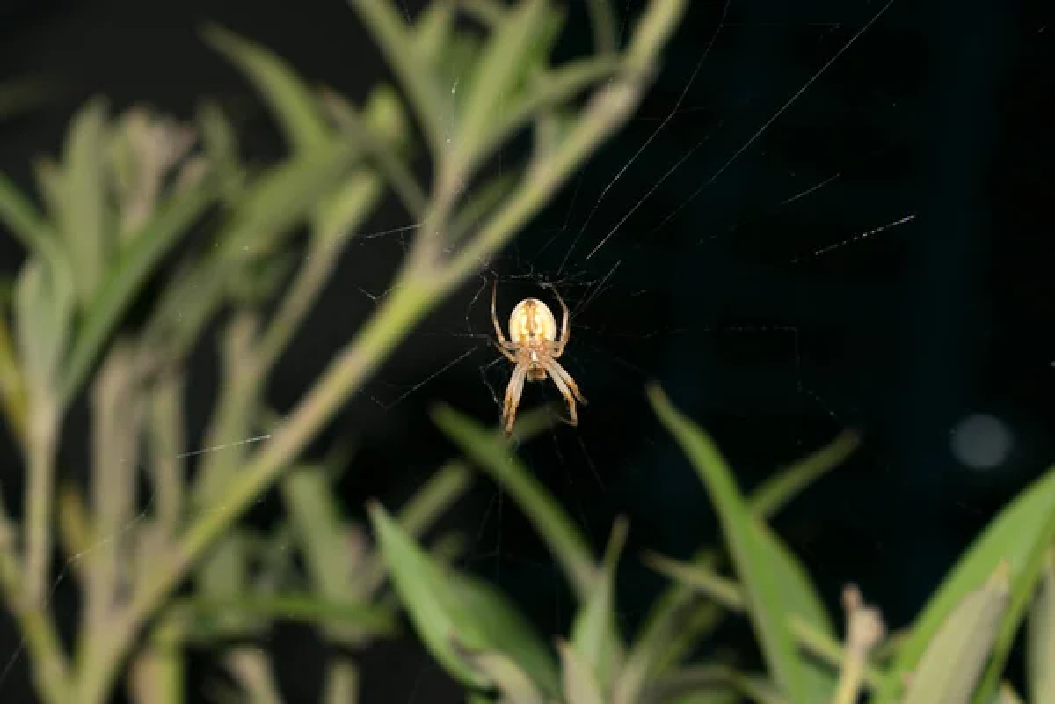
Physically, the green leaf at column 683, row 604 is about 4.6 cm in length.
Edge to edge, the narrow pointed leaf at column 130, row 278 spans 0.5 cm.
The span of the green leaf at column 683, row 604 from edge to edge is 0.8 cm.
